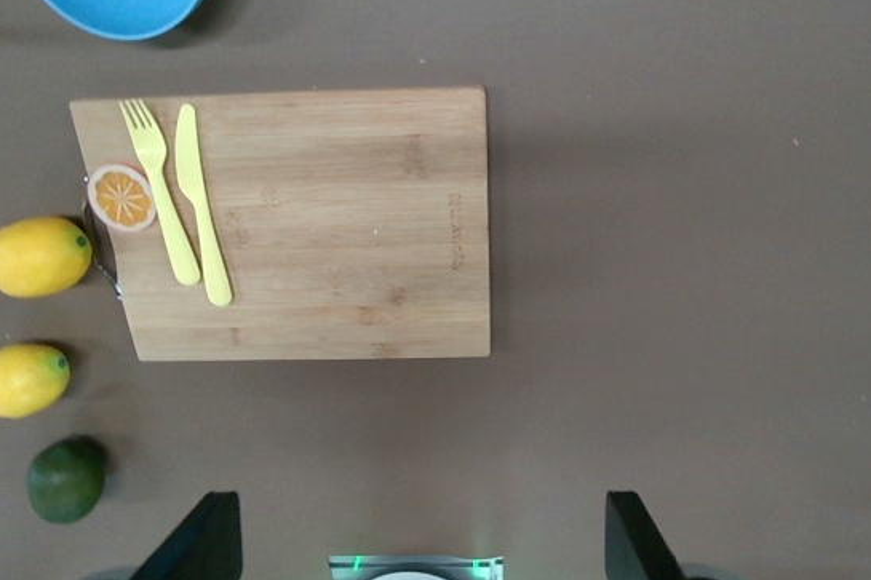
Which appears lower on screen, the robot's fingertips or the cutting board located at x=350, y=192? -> the robot's fingertips
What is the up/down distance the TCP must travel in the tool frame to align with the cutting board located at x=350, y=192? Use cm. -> 9.6 up
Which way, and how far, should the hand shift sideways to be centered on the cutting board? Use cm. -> 8.3 to the left
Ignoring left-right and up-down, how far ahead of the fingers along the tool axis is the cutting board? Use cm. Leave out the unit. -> 35.5
